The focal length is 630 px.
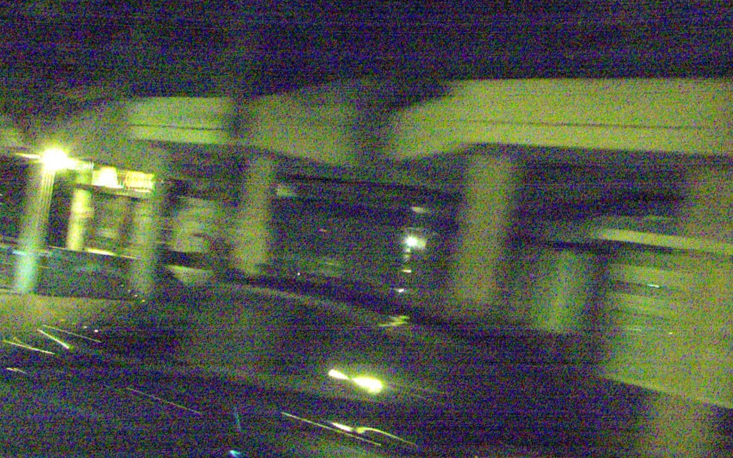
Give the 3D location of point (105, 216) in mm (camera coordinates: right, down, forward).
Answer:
(-5620, -240, 14583)

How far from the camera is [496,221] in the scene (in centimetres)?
671

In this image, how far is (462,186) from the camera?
968 cm

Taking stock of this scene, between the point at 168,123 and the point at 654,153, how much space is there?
694 cm

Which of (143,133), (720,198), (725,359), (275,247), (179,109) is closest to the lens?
(720,198)

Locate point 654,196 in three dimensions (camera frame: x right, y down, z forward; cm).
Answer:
(351, -39, 742)

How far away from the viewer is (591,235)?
8582mm

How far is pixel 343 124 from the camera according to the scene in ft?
29.6

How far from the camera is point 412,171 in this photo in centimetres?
940

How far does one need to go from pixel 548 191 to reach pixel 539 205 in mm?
285

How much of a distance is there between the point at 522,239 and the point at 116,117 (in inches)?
314

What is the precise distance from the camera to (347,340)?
2443 millimetres

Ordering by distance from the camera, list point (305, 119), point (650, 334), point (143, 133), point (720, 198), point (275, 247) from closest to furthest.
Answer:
point (720, 198), point (650, 334), point (305, 119), point (143, 133), point (275, 247)

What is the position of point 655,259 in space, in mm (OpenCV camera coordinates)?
(3544, 349, 7411)

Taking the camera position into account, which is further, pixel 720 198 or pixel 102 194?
pixel 102 194

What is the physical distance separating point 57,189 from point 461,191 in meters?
12.7

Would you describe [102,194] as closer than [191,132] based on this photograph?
No

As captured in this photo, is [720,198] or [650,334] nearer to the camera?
[720,198]

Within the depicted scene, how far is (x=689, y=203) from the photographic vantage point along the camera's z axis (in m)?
7.15

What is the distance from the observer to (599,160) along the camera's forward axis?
20.1 ft

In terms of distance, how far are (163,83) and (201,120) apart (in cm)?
91

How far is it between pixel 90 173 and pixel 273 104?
7.64 m

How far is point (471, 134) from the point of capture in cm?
657
